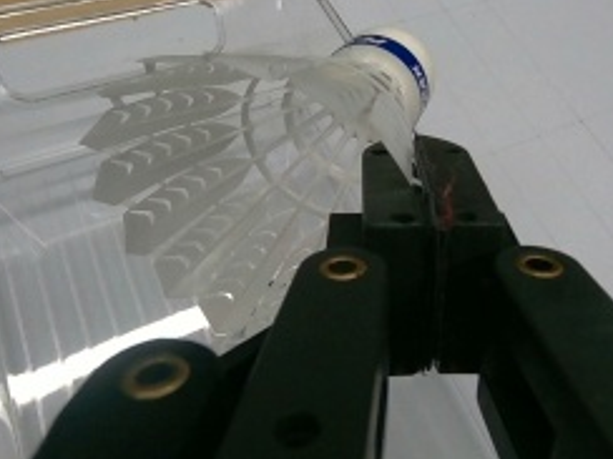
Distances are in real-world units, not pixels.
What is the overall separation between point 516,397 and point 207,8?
0.295m

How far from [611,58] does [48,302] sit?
1.057 ft

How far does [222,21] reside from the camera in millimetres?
308

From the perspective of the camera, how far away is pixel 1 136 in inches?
10.56

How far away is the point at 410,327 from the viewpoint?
86 mm

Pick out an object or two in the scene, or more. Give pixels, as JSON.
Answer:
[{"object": "shuttlecock", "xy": [265, 156]}]

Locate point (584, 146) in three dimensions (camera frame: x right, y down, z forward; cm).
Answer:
(14.8, -4.4, 27.3)

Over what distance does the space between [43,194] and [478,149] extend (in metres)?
0.203

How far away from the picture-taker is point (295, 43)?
0.302 m

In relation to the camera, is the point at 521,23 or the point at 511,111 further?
the point at 521,23

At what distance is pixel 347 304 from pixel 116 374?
0.028 metres

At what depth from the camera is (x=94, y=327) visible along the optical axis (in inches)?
8.90

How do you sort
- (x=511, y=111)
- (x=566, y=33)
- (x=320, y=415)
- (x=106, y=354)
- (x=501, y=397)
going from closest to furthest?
(x=320, y=415) → (x=501, y=397) → (x=106, y=354) → (x=511, y=111) → (x=566, y=33)

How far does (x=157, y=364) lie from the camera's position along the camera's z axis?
0.066m

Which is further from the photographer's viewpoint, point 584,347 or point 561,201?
point 561,201

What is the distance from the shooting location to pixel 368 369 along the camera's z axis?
0.060m

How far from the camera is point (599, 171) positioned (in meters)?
0.266

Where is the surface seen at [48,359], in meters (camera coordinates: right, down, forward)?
(-0.095, 0.049, 0.220)
